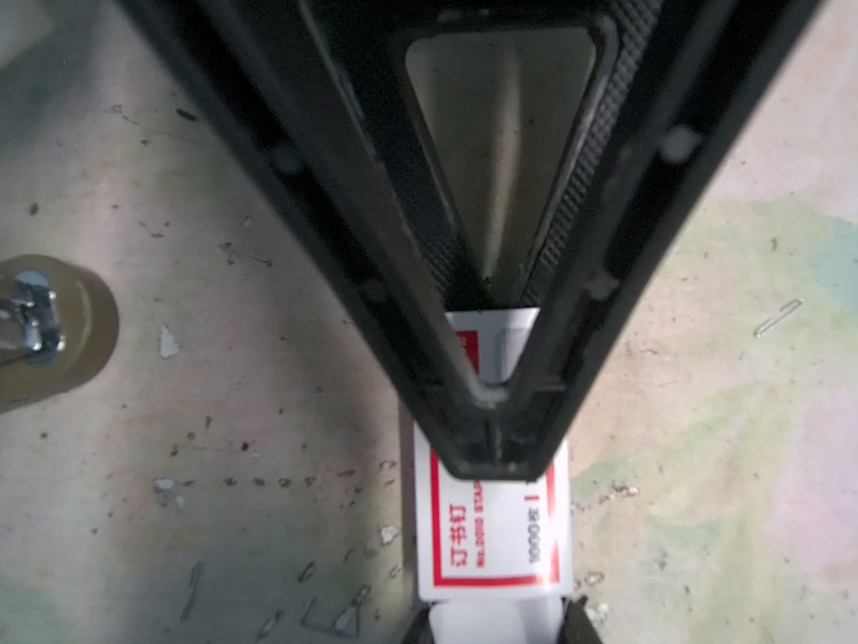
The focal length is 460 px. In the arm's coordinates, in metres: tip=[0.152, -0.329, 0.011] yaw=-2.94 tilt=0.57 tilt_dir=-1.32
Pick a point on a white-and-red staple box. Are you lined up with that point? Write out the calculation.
White-and-red staple box: pixel (491, 530)
Going straight down, the gripper lands at: (492, 625)
Error right in the picture ≈ 0.000 m
Error up in the picture ≈ 0.019 m
Picture right, in the arm's axes = (cos(yaw), sin(yaw)) = (cos(-2.94), sin(-2.94)) = (-0.980, -0.200)
Picture up, in the arm's axes = (-sin(yaw), cos(yaw)) = (0.200, -0.980)
Move = error right · picture right + error up · picture up = 0.000 · (-0.980, -0.200) + 0.019 · (0.200, -0.980) = (0.004, -0.019) m
Goal = tip + move = (0.152, -0.329) + (0.004, -0.019) = (0.156, -0.348) m
Length of the move = √(0.004² + (-0.019)²) = 0.019 m
Lined up (within 0.02 m)? 0.019 < 0.02, so yes
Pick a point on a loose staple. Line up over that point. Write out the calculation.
Loose staple: pixel (778, 319)
Going straight down, the gripper lands at: (492, 625)
Error right in the picture ≈ 0.064 m
Error up in the picture ≈ 0.059 m
Picture right, in the arm's axes = (cos(yaw), sin(yaw)) = (cos(-2.94), sin(-2.94)) = (-0.980, -0.200)
Picture up, in the arm's axes = (-sin(yaw), cos(yaw)) = (0.200, -0.980)
Move = error right · picture right + error up · picture up = 0.064 · (-0.980, -0.200) + 0.059 · (0.200, -0.980) = (-0.051, -0.071) m
Goal = tip + move = (0.152, -0.329) + (-0.051, -0.071) = (0.101, -0.400) m
Length of the move = √((-0.051)² + (-0.071)²) = 0.087 m
Lined up to begin with (within 0.02 m)? 0.087 ≥ 0.02, so no
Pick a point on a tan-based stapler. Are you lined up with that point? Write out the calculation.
Tan-based stapler: pixel (24, 320)
Going straight down, the gripper lands at: (492, 625)
Error right in the picture ≈ -0.094 m
Error up in the picture ≈ 0.059 m
Picture right, in the arm's axes = (cos(yaw), sin(yaw)) = (cos(-2.94), sin(-2.94)) = (-0.980, -0.200)
Picture up, in the arm's axes = (-sin(yaw), cos(yaw)) = (0.200, -0.980)
Move = error right · picture right + error up · picture up = -0.094 · (-0.980, -0.200) + 0.059 · (0.200, -0.980) = (0.104, -0.039) m
Goal = tip + move = (0.152, -0.329) + (0.104, -0.039) = (0.256, -0.368) m
Length of the move = √(0.104² + (-0.039)²) = 0.111 m
Lined up (within 0.02 m)? 0.111 ≥ 0.02, so no
